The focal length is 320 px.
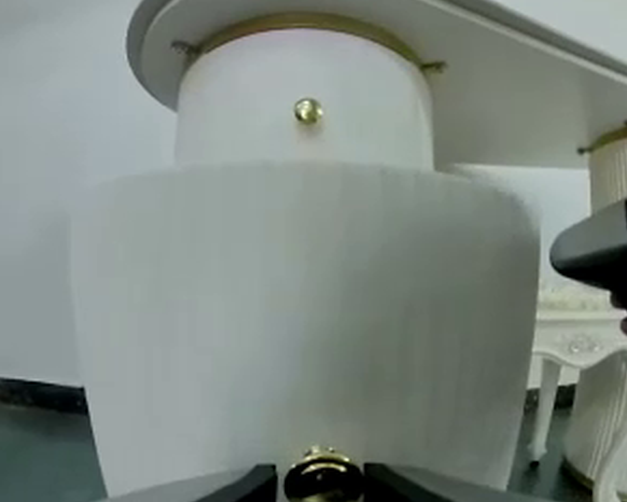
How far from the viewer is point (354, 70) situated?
0.34 m

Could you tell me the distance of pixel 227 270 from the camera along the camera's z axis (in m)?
0.11

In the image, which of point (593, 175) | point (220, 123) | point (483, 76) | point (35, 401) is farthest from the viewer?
point (35, 401)

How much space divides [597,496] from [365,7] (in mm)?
841

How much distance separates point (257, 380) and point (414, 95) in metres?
0.40

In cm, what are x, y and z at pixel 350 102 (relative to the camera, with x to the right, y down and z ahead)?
(3.7, -15.7, 33.6)

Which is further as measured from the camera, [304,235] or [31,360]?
[31,360]

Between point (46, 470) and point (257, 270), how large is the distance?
2.713 ft

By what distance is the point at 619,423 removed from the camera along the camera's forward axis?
0.41 m

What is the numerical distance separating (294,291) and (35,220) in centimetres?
109.0

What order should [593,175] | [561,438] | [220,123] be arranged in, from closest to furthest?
1. [220,123]
2. [593,175]
3. [561,438]

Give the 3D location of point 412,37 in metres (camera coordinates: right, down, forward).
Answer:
(0.119, -0.271, 0.373)

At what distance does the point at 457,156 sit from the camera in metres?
0.78

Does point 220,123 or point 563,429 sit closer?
point 220,123

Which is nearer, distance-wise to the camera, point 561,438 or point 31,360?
point 561,438

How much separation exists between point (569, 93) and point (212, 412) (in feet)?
2.03

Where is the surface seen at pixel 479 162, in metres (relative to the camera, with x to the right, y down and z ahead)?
(0.431, -0.244, 0.803)

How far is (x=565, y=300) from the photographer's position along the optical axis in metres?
0.35

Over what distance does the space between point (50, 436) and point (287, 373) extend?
37.78 inches

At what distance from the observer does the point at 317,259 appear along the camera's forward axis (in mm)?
110

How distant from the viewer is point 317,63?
1.086ft

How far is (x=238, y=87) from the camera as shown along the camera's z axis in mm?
336

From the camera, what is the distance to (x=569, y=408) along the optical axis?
796 millimetres
